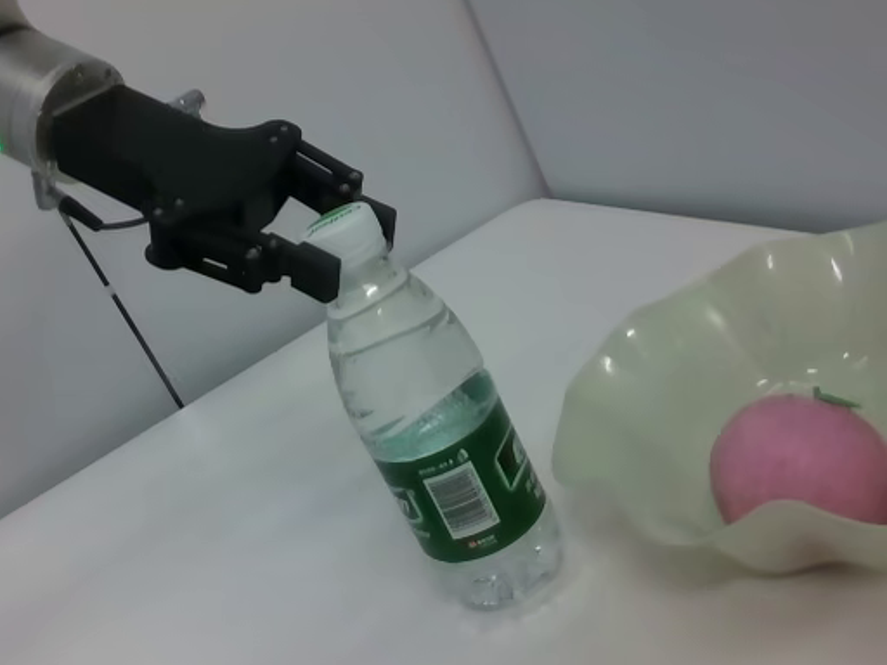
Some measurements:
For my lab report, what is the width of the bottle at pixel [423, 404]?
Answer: I'd say 0.059 m.
